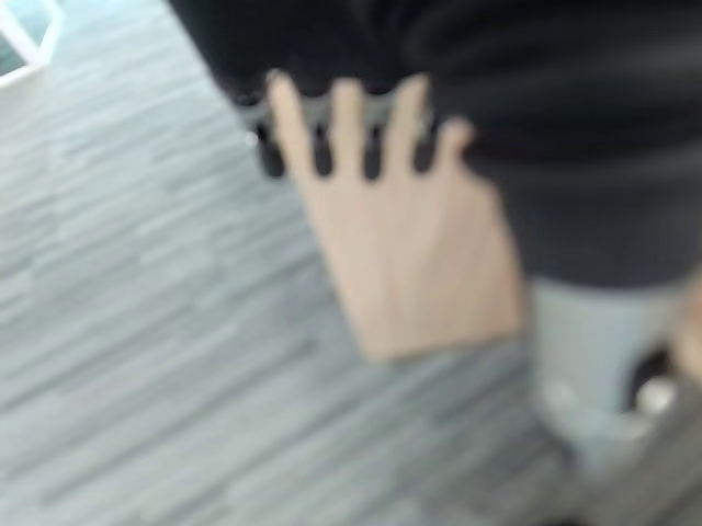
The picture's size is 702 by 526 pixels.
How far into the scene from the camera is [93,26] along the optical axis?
1473 millimetres

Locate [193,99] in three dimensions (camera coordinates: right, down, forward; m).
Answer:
(-0.474, -0.530, 0.990)

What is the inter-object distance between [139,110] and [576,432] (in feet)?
4.157

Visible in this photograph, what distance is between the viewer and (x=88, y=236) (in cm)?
75.3

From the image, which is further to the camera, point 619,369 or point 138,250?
point 138,250

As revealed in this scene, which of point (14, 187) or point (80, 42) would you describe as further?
point (80, 42)

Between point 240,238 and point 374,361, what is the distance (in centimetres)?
37.4

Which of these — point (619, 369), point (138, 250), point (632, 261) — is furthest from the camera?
point (138, 250)

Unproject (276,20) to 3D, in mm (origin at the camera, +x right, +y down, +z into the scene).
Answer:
(-17, -55, 71)

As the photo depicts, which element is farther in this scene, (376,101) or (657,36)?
(376,101)

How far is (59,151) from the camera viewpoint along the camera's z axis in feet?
3.124

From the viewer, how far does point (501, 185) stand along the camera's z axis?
0.237ft

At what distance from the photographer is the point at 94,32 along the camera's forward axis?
4.710 ft

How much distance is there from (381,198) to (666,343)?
0.185 metres

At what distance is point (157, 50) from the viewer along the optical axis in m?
1.213

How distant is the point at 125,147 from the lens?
0.916 m

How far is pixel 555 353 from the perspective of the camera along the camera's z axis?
0.118 meters

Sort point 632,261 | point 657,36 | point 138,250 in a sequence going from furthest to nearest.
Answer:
point 138,250, point 632,261, point 657,36

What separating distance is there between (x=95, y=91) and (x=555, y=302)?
4.925 feet

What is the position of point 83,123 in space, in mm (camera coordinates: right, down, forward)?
(-813, -473, 1014)

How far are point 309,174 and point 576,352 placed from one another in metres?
0.185

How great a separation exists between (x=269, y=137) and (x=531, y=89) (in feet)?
0.298

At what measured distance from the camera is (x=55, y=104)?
1.109 metres
